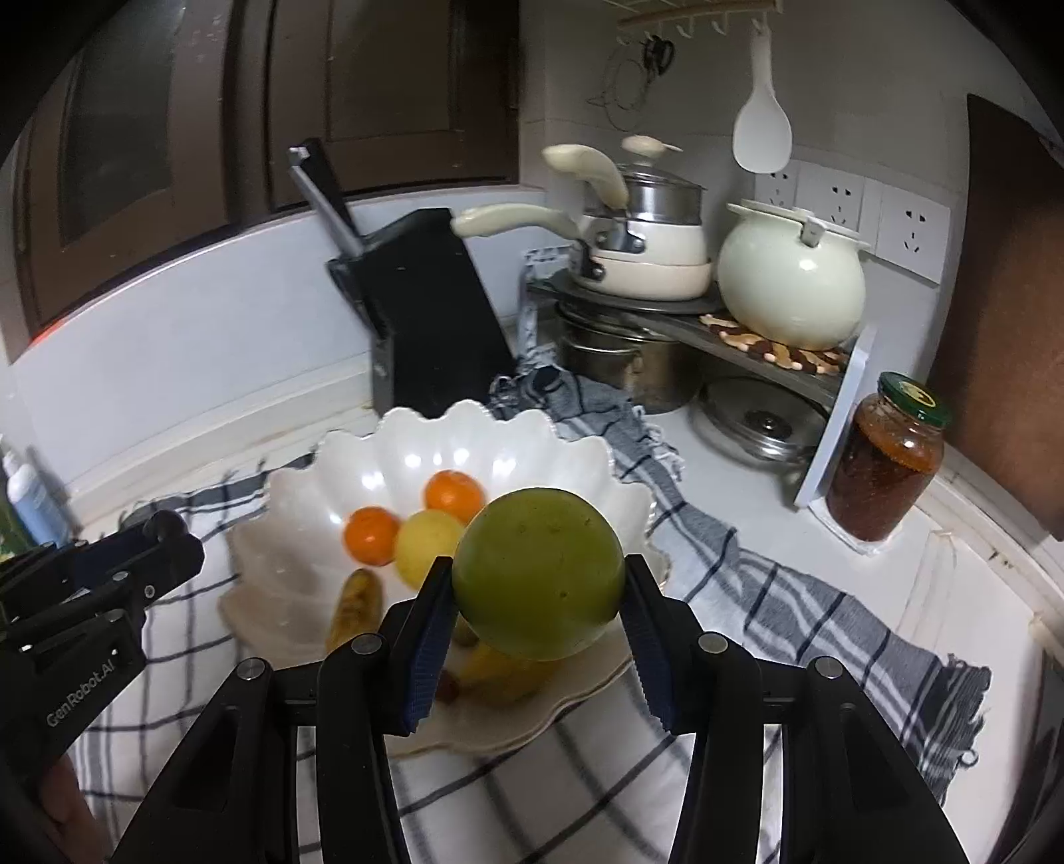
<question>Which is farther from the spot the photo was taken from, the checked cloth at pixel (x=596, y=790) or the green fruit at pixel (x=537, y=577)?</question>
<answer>The checked cloth.</answer>
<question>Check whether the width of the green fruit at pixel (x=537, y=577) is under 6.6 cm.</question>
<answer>Yes.</answer>
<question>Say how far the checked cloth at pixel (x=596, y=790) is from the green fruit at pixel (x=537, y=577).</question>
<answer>Approx. 17.4 cm.</answer>
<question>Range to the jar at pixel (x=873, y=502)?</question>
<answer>Approx. 27.7 cm.</answer>
